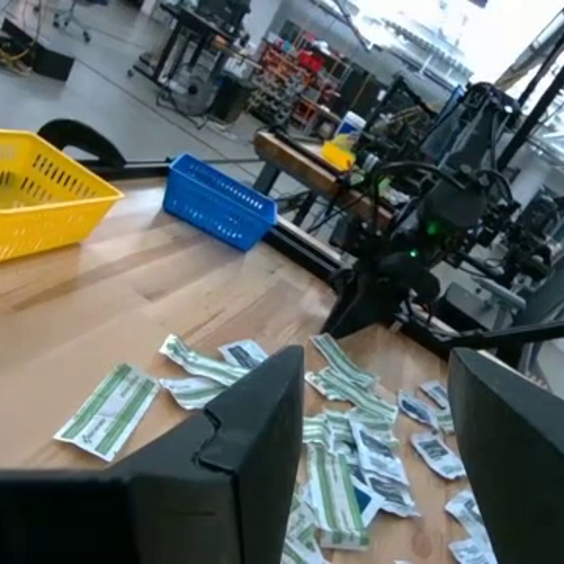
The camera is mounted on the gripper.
If image x increased to the left instead, would the x of the pale green-striped strip packet at (99, 428) minus the x of the white packet at (441, 456) be negative or positive? Answer: positive
To centre the pale green-striped strip packet at (99, 428) in the photo, should the camera be panned left or right? Answer: left
